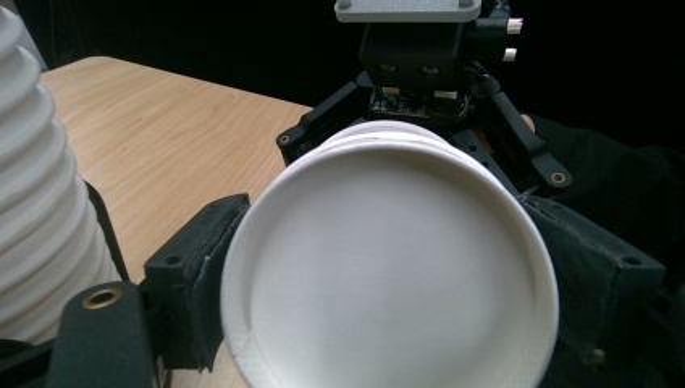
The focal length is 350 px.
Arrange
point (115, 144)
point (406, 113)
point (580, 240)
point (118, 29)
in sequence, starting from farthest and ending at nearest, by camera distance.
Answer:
point (118, 29) > point (115, 144) > point (406, 113) > point (580, 240)

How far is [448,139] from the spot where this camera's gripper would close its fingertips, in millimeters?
75

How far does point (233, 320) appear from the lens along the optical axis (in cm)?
7.4

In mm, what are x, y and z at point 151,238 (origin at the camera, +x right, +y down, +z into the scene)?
(-163, 37, 297)

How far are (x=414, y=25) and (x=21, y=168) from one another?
144 mm

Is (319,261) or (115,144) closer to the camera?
(319,261)

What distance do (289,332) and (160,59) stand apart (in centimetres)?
120.0

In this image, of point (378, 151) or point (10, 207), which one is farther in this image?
point (10, 207)

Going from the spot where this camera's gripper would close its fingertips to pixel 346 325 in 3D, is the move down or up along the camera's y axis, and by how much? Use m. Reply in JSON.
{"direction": "down", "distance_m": 0.021}

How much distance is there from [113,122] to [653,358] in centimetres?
50.0

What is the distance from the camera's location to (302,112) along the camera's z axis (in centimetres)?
50.2

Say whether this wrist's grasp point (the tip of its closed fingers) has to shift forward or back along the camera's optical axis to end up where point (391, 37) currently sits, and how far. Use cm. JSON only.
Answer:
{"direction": "forward", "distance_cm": 3.1}

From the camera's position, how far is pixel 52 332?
126 mm

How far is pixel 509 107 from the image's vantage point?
159mm

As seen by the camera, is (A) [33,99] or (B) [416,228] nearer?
(B) [416,228]

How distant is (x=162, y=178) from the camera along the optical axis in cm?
35.5

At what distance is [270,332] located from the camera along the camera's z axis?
77mm

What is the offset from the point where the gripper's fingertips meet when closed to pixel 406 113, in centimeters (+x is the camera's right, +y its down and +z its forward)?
(2.1, -4.6, 5.3)

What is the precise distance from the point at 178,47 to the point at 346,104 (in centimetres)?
102.8

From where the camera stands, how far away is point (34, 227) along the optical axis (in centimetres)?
10.9

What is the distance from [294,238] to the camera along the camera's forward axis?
0.074 m

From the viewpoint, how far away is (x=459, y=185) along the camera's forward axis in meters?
0.070

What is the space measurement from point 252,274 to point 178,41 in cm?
112.7

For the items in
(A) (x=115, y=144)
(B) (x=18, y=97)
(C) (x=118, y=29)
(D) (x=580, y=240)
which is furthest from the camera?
(C) (x=118, y=29)

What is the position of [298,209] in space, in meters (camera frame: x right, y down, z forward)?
(-0.009, 0.003, 0.072)

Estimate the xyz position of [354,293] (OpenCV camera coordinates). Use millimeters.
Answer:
(3, 21, 75)

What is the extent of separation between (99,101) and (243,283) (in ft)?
1.625
